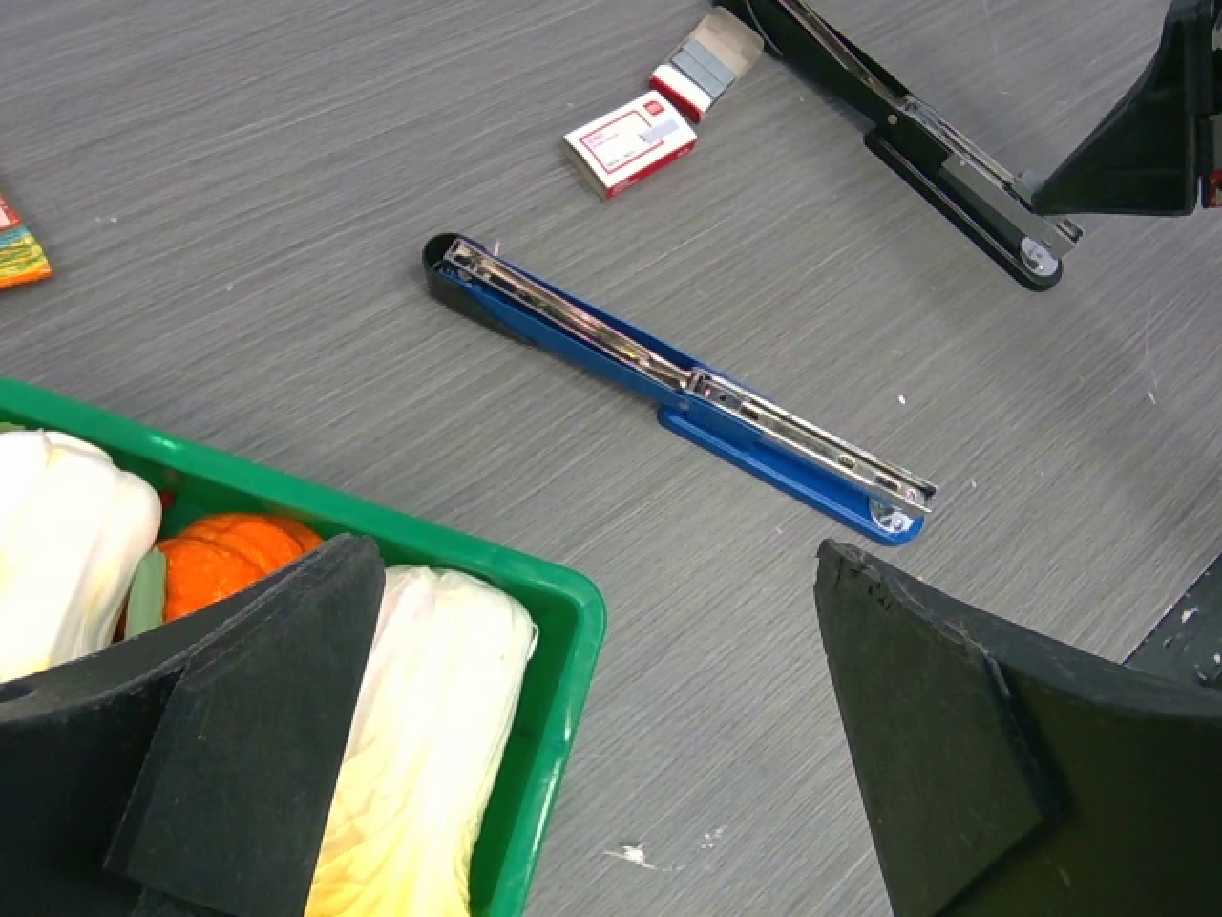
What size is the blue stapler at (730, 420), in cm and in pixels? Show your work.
Physical size ≈ 28.8 cm
Endpoints: (425, 258), (923, 522)
Apparent size = √((923 − 425)² + (522 − 258)²) = 564 px
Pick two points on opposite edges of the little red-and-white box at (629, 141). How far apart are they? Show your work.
Physical size ≈ 4.2 cm
Endpoints: (612, 111), (649, 174)
Apparent size = √((649 − 612)² + (174 − 111)²) = 73 px
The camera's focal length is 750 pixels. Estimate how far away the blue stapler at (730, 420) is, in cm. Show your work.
Distance from the camera = focal length × physical size / apparent size = 750 × 28.8 / 564 = 38.3 cm
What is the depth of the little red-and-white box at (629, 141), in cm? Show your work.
Distance from the camera = focal length × physical size / apparent size = 750 × 4.2 / 73 = 43.2 cm
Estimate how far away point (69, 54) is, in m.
0.36
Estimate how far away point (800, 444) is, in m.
0.38
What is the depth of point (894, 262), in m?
0.45
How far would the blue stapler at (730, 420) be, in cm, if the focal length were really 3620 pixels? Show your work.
Distance from the camera = focal length × physical size / apparent size = 3620 × 28.8 / 564 = 184.9 cm
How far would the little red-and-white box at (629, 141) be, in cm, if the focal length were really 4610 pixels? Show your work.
Distance from the camera = focal length × physical size / apparent size = 4610 × 4.2 / 73 = 265.2 cm
